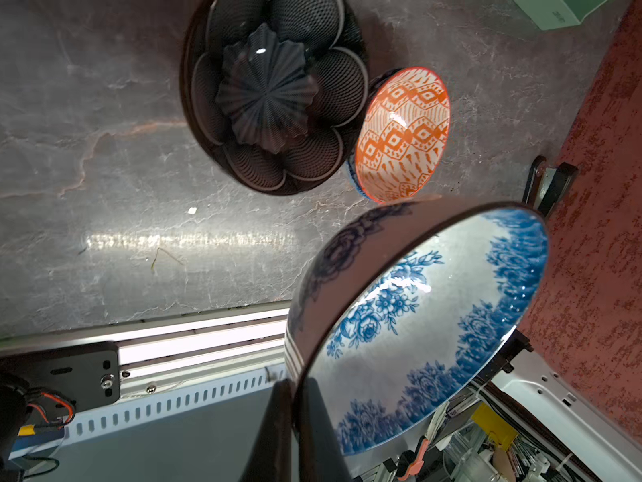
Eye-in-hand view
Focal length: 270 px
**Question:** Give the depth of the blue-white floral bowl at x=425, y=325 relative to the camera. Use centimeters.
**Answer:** 15.9 centimeters

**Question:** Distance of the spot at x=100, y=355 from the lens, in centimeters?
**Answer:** 24.4 centimeters

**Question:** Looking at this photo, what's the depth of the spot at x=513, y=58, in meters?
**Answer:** 0.419 meters

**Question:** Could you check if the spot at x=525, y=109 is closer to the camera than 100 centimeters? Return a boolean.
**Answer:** true

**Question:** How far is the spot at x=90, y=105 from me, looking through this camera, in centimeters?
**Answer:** 18.3 centimeters

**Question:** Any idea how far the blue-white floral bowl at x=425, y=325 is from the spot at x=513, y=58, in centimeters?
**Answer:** 44.7 centimeters

